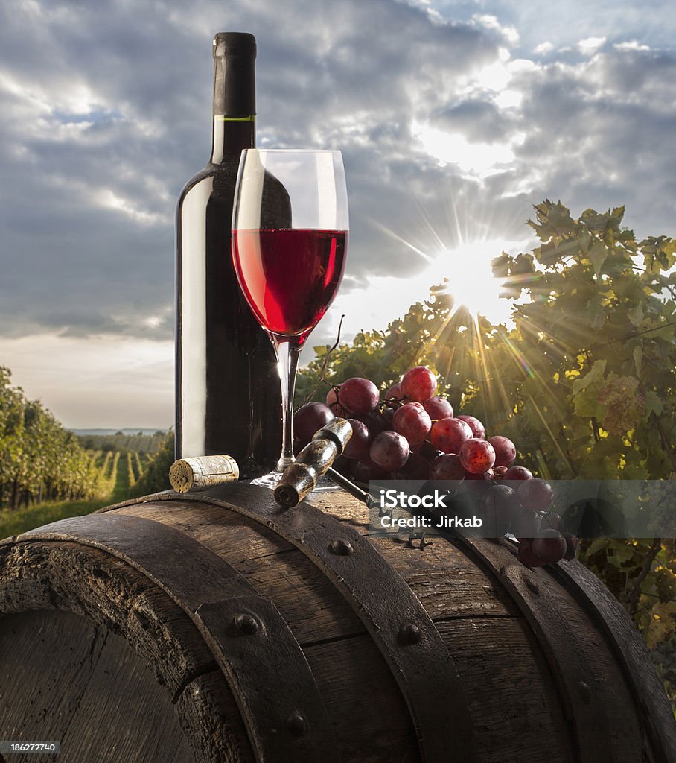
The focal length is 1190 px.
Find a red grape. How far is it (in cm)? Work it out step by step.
Pixel: (498, 510)
Endpoints: (493, 536), (503, 484)
Apparent span = sqrt((503 - 493)^2 + (536 - 484)^2) = 53 px
Real span ≈ 3.3 cm
Depth = focal length * real span / apparent span = 1190 * 3.3 / 53 = 74.1 cm
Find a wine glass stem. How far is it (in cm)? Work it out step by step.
Pixel: (288, 390)
Endpoints: (282, 471), (289, 338)
Apparent span = sqrt((289 - 282)^2 + (471 - 338)^2) = 133 px
Real span ≈ 8.2 cm
Depth = focal length * real span / apparent span = 1190 * 8.2 / 133 = 73.4 cm
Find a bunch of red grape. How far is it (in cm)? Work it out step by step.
Pixel: (442, 457)
Endpoints: (330, 393), (577, 539)
Apparent span = sqrt((577 - 330)^2 + (539 - 393)^2) = 287 px
Real span ≈ 18.7 cm
Depth = focal length * real span / apparent span = 1190 * 18.7 / 287 = 77.5 cm
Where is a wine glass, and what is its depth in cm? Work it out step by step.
Pixel: (289, 254)
Endpoints: (274, 485), (292, 149)
Apparent span = sqrt((292 - 274)^2 + (485 - 149)^2) = 336 px
Real span ≈ 20.4 cm
Depth = focal length * real span / apparent span = 1190 * 20.4 / 336 = 72.2 cm
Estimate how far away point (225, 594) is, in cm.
62.1
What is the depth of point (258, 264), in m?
0.71
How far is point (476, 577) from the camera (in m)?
0.70
